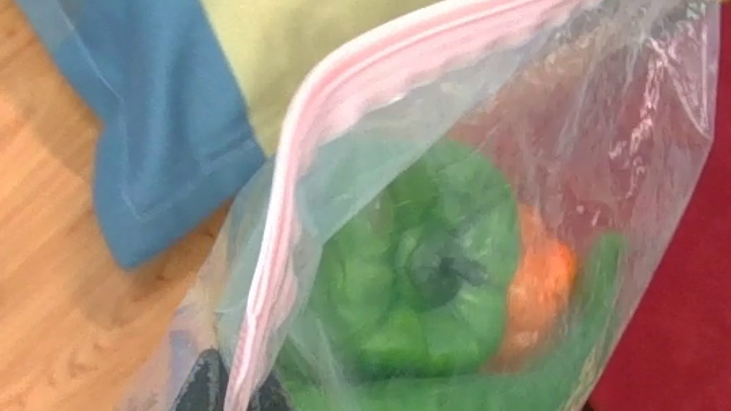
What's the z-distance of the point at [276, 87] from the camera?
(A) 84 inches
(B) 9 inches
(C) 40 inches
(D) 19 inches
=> D
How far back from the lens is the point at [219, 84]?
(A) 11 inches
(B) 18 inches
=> B
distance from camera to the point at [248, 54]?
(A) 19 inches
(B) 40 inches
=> A
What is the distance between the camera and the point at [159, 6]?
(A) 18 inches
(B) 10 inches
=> A
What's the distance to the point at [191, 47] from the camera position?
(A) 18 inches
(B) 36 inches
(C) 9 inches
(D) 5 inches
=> A
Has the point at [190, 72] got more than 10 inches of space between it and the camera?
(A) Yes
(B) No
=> A
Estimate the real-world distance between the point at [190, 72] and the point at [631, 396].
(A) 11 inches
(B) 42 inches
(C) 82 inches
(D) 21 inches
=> A
